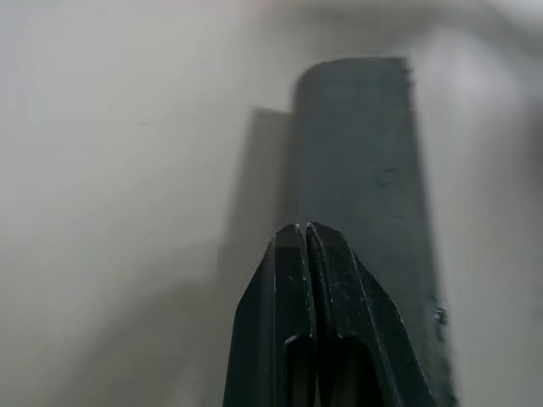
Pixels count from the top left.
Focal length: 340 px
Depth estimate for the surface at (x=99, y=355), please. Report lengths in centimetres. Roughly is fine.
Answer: 11 cm.
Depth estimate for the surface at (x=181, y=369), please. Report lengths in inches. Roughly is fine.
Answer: Roughly 4 in.
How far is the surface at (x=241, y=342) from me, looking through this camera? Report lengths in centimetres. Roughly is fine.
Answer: Around 6 cm.
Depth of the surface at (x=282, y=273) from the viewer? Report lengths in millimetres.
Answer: It's about 69 mm away.
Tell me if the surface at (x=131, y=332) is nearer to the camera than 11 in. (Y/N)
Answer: Y
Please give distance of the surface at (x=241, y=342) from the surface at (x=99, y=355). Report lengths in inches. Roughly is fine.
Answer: It comes to 3 in.
